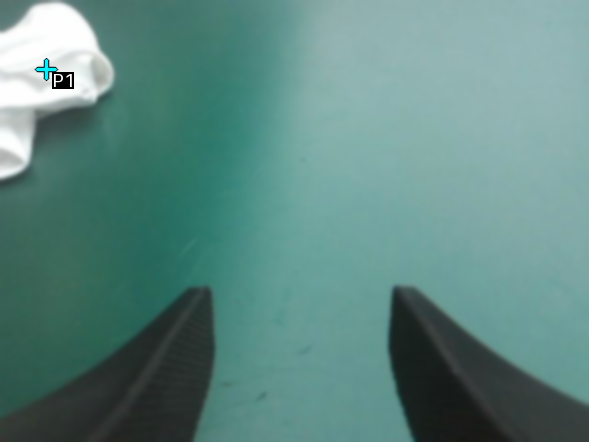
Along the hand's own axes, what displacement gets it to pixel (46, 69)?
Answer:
20.5 cm left, then 4.0 cm up, then 28.8 cm forward
